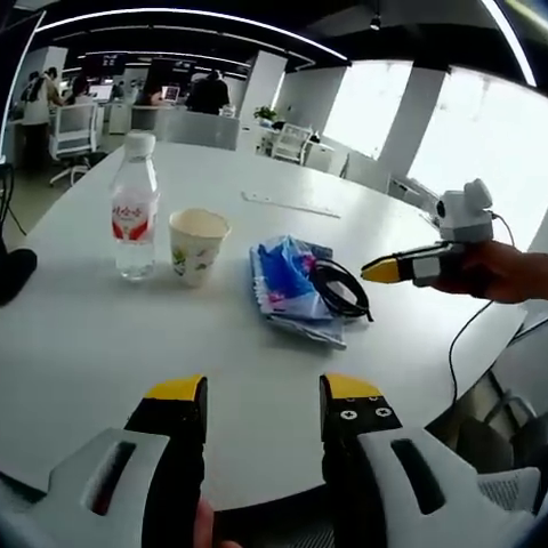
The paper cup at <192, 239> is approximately 5.8 centimeters in width.
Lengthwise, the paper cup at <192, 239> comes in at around 8.8 centimeters.
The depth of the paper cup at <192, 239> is 25.0 centimeters.
